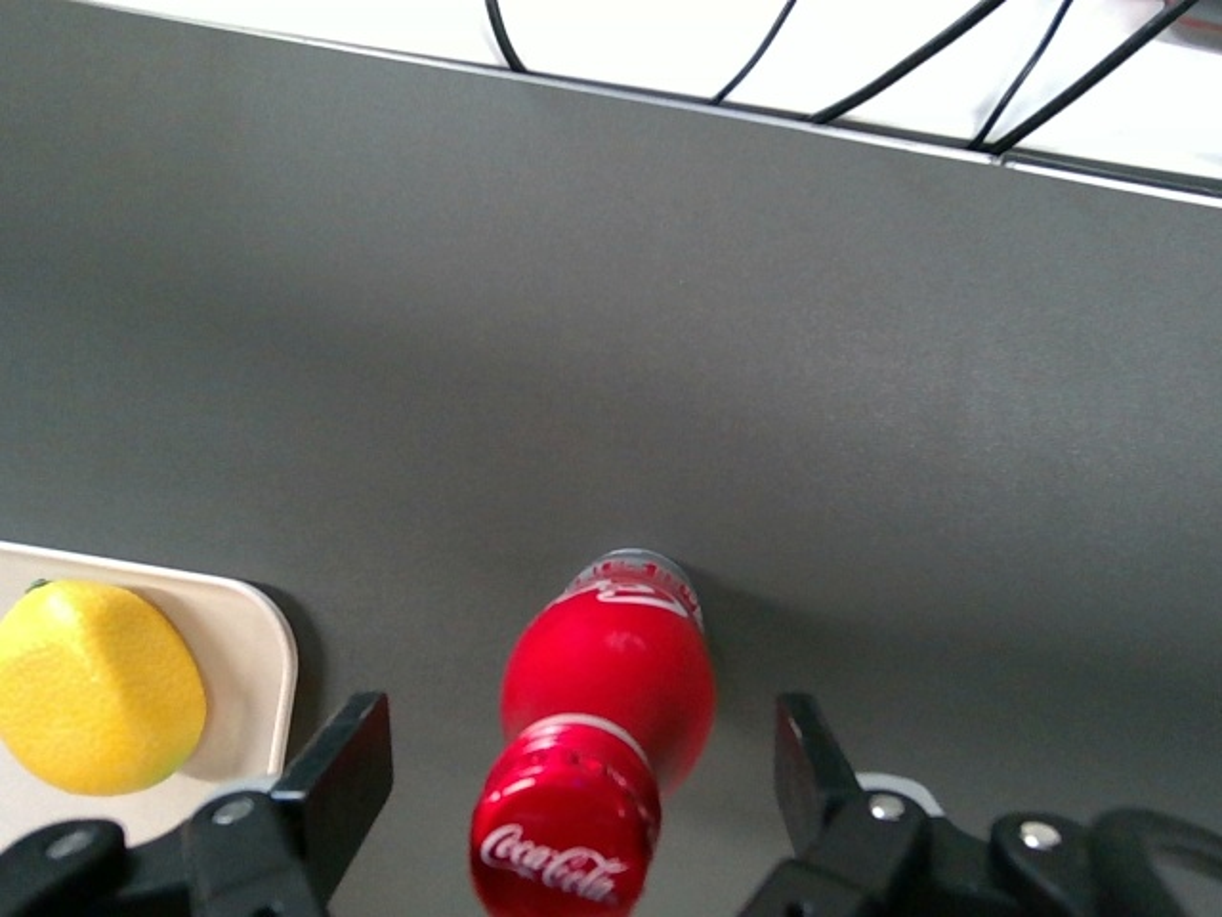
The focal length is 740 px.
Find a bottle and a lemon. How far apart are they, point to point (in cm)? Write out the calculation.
Bottle: pixel (608, 692), depth: about 14.6 cm
Lemon: pixel (104, 707), depth: about 24.8 cm
Gap in the image plane: about 17.8 cm
Depth gap = 24.8 - 14.6 = 10.2 cm
Distance = sqrt(gap in the image plane^2 + depth gap^2) = sqrt(17.8^2 + 10.2^2) = 20.5 cm
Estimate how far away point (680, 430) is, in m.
0.285
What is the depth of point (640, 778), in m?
0.112
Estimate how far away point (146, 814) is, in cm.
29.3
